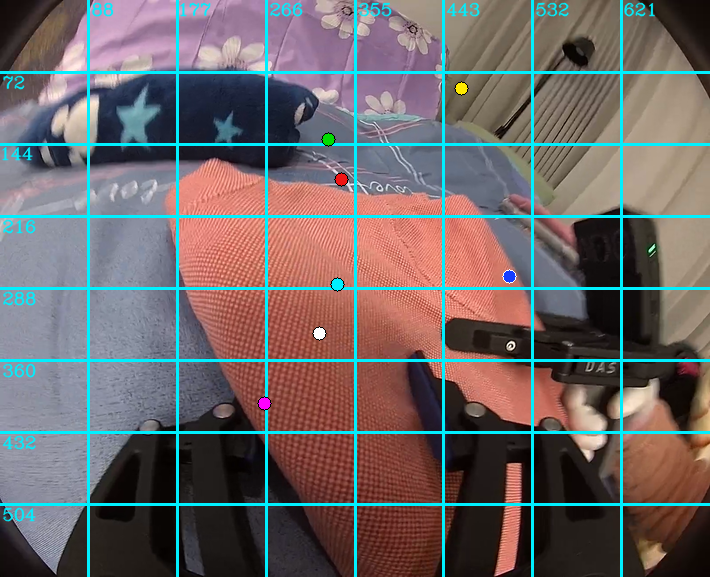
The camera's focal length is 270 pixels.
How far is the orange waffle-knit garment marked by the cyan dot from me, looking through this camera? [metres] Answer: 0.105 meters, roughly.
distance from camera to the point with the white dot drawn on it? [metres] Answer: Approximately 0.085 meters.
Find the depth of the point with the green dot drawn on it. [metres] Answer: Depth: 0.458 meters.
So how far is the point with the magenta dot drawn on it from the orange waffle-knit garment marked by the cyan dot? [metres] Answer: ~0.053 meters
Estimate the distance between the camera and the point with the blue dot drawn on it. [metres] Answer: Somewhere near 0.169 meters.
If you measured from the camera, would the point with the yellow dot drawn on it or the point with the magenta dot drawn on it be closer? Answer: The nearer one is the point with the magenta dot drawn on it.
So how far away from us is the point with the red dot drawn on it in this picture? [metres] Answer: The depth is 0.240 meters.
